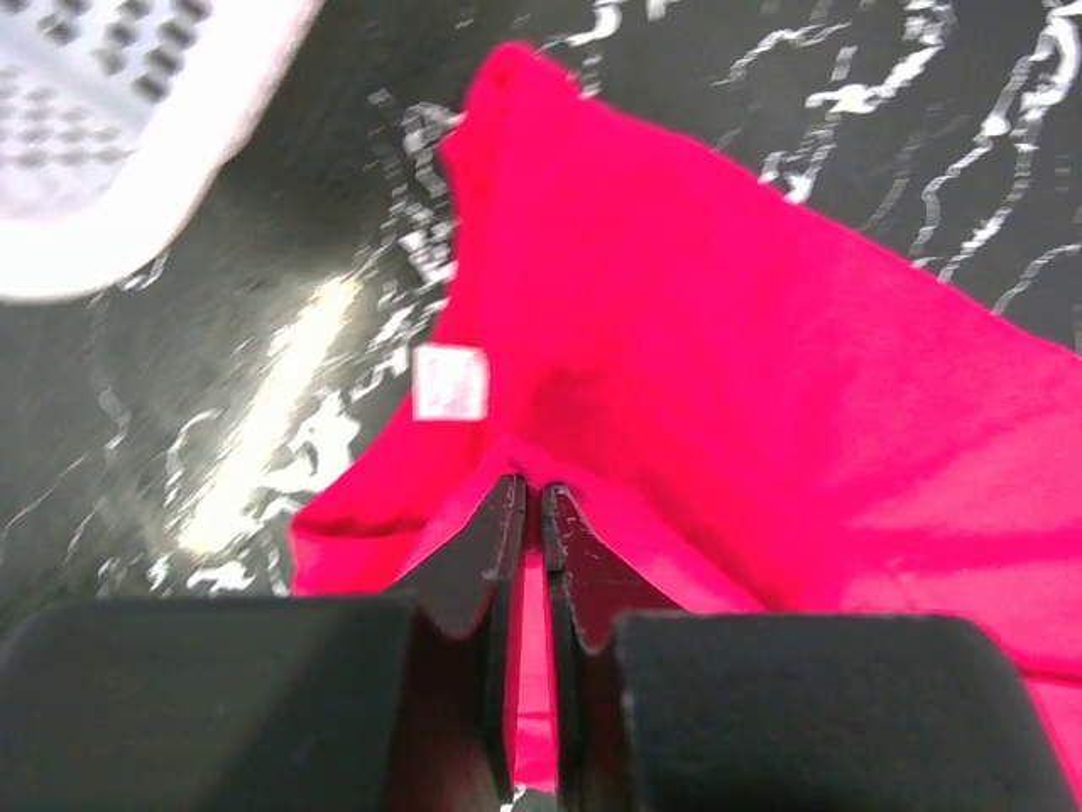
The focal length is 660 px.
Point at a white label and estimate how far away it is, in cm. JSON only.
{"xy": [448, 373], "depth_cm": 23.0}
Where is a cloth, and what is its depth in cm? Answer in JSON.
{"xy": [786, 422], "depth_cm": 25.1}
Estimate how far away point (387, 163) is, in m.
0.227
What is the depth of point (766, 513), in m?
0.256
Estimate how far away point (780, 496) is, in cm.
25.7
